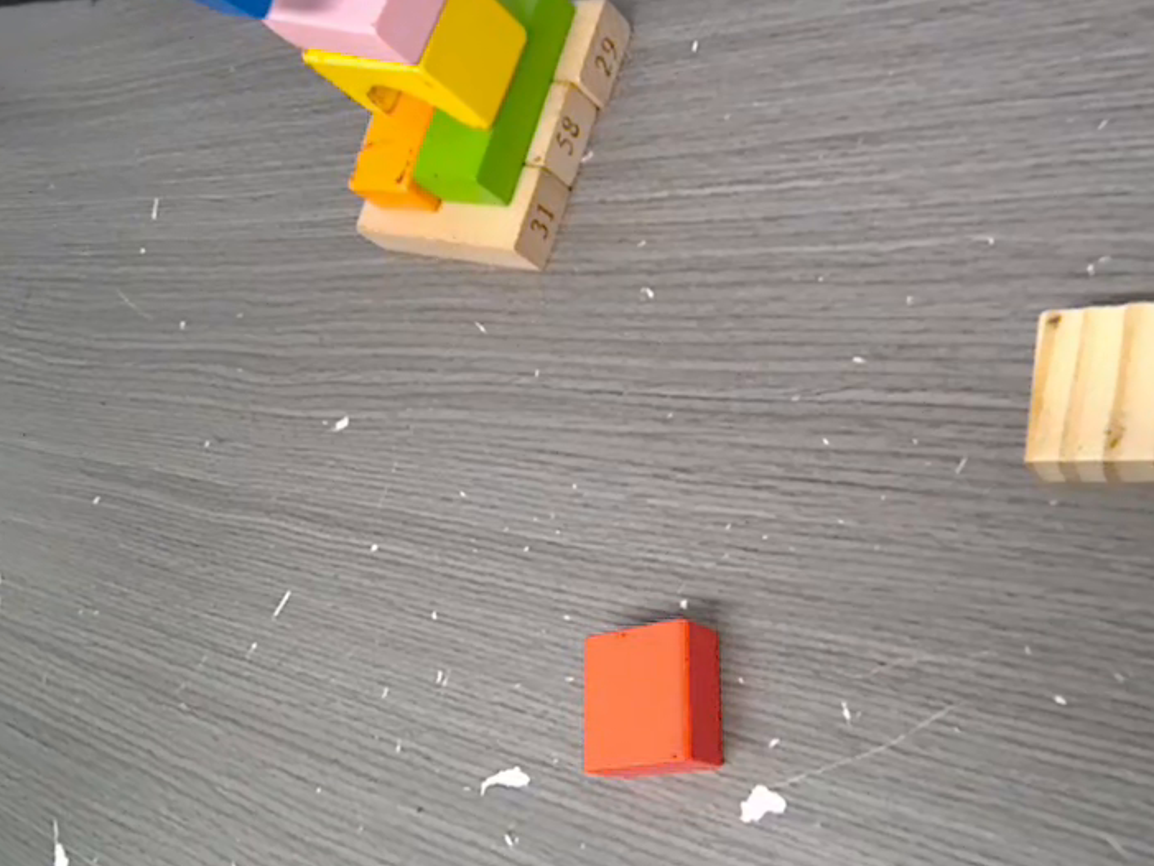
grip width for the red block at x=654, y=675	32 mm
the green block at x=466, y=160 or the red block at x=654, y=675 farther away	the green block
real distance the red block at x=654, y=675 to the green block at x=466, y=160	147 mm
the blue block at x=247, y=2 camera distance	272 mm
